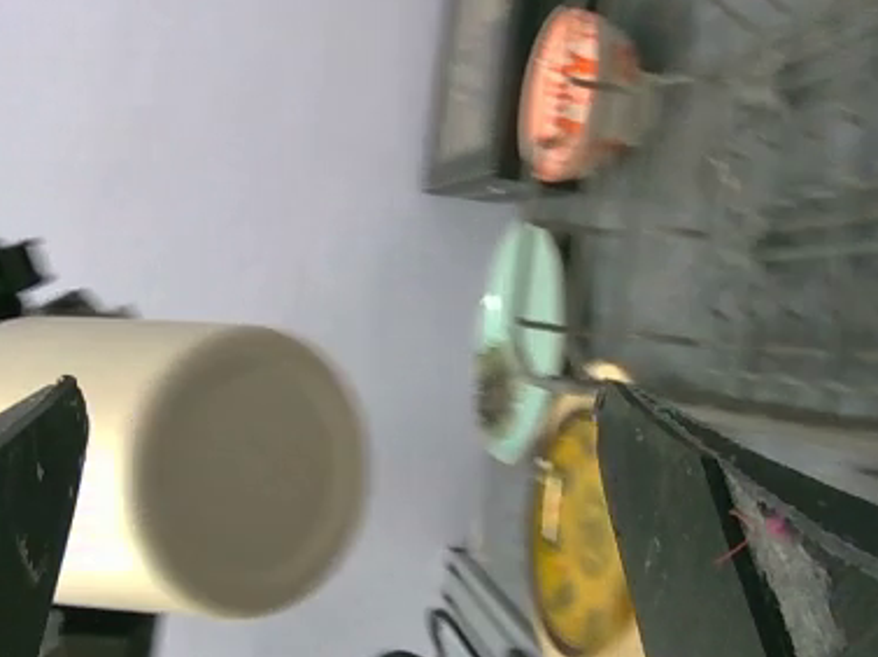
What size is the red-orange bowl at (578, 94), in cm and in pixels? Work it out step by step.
Actual span ≈ 10.4 cm
Opposite edges: (588, 10), (588, 175)
Span in the image = 175 - 10 = 165 px
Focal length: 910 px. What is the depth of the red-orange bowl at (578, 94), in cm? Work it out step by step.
Distance = focal length * actual span / span in the image = 910 * 10.4 / 165 = 57.4 cm
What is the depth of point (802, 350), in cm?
40.5
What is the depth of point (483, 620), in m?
0.789
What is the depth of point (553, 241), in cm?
73.9
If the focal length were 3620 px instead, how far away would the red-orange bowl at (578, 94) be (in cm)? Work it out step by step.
Distance = focal length * actual span / span in the image = 3620 * 10.4 / 165 = 228.2 cm
